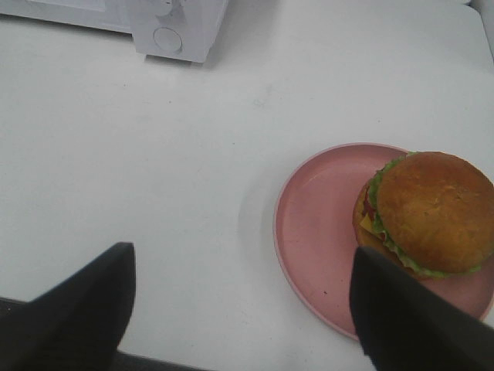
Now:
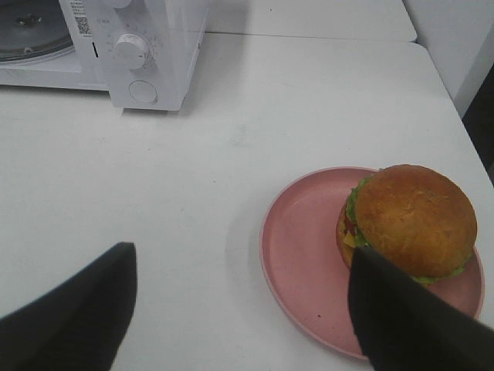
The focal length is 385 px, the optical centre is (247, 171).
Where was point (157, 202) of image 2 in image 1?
[175, 160]
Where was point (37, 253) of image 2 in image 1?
[54, 199]
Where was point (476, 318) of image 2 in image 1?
[483, 317]
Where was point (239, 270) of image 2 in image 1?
[251, 239]
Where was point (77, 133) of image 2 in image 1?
[98, 77]
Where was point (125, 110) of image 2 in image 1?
[148, 56]
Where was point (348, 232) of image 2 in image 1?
[366, 215]
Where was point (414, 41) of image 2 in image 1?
[467, 4]
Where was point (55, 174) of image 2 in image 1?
[75, 119]
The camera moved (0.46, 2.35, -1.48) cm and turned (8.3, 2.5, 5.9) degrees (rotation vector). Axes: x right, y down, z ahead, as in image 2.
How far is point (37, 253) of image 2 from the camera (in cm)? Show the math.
Match in image 1: (54, 199)
Lens distortion: small
Without the rotation = (54, 199) rotated by (-8.3, -2.5, -5.9) degrees = (34, 279)
Parallax in y = 279 - 253 = 26 px
Pixels from centre = 279 - 171 = 108 px
Depth = (focal length · move down - pixels from centre · move ahead) / parallax = (385 · 2.35 - 108 · (-1.48)) / 26 = (904.75 - (-159.84)) / 26 = 1064.59 / 26 = 40.9 cm
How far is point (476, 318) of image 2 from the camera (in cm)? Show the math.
Match in image 1: (483, 317)
Lens distortion: small
Without the rotation = (483, 317) rotated by (-8.3, -2.5, -5.9) degrees = (491, 354)
Parallax in y = 354 - 318 = 36 px
Pixels from centre = 354 - 171 = 183 px
Depth = (focal length · move down - pixels from centre · move ahead) / parallax = (385 · 2.35 - 183 · (-1.48)) / 36 = (904.75 - (-270.84)) / 36 = 1175.59 / 36 = 32.7 cm
